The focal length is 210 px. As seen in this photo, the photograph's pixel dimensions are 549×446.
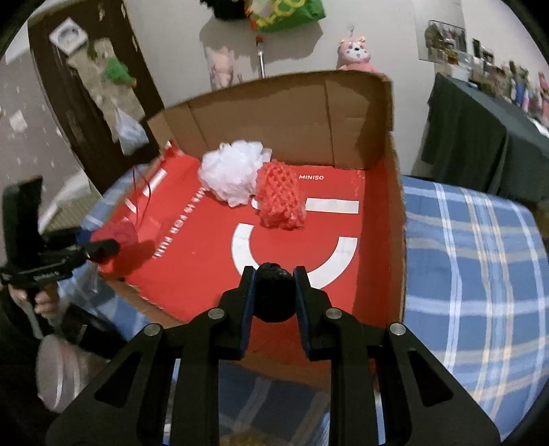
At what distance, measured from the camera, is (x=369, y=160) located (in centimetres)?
25.4

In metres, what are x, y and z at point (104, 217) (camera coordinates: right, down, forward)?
(-0.401, -0.003, 0.388)

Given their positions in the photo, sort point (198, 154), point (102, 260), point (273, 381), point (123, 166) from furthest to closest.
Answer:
point (123, 166) → point (198, 154) → point (102, 260) → point (273, 381)

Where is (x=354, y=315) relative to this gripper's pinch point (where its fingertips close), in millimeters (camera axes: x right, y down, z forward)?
(67, 43, 23)

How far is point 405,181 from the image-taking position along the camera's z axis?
24.4 cm

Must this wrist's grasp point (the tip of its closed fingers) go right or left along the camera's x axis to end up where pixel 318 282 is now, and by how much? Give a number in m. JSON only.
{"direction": "right", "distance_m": 0.041}

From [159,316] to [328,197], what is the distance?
0.753ft

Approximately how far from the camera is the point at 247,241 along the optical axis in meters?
0.236

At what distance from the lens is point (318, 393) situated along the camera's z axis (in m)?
0.116

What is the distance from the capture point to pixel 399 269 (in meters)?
0.107

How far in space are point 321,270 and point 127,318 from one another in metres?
0.232

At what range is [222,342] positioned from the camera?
0.211 ft

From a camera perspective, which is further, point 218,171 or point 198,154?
point 198,154

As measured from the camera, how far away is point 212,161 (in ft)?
0.840

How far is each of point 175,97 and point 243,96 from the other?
146.7 centimetres

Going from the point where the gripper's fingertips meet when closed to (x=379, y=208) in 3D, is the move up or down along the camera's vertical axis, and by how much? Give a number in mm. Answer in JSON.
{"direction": "up", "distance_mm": 48}

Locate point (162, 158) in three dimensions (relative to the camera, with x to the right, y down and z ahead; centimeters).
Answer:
(-19.4, -10.6, 32.5)

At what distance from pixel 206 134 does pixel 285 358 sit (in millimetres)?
328

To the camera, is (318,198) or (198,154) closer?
(318,198)

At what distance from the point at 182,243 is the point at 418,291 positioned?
276 millimetres

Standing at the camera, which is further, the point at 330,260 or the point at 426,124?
the point at 426,124

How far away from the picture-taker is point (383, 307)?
0.127m

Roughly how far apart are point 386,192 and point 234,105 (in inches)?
8.90

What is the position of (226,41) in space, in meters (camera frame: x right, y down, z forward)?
(-0.263, -1.013, 0.873)

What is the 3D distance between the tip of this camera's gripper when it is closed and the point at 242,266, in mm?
92

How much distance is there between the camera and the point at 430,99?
738 mm

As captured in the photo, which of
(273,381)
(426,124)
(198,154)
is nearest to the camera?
(273,381)
